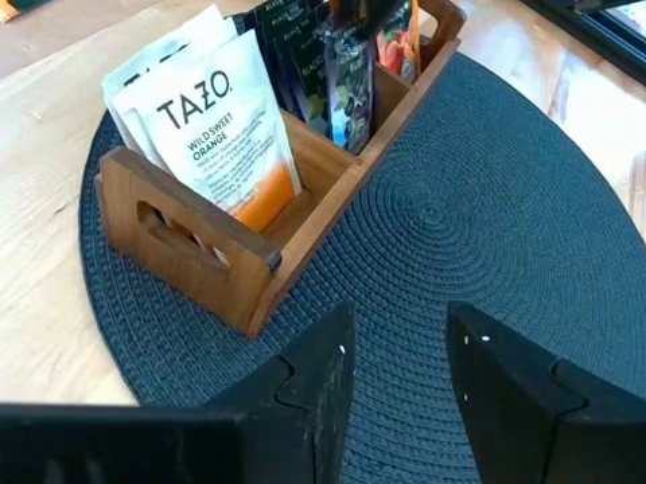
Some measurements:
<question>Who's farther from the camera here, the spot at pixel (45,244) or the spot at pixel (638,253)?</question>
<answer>The spot at pixel (638,253)</answer>
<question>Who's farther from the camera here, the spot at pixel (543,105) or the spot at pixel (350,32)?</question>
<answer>The spot at pixel (543,105)</answer>
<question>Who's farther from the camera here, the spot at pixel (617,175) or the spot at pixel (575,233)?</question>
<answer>The spot at pixel (617,175)</answer>
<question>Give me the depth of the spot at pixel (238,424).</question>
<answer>3.6 centimetres</answer>
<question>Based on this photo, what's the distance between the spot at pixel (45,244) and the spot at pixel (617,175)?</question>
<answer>42.4 centimetres</answer>
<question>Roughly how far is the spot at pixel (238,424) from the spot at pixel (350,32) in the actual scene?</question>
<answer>21.9 centimetres</answer>
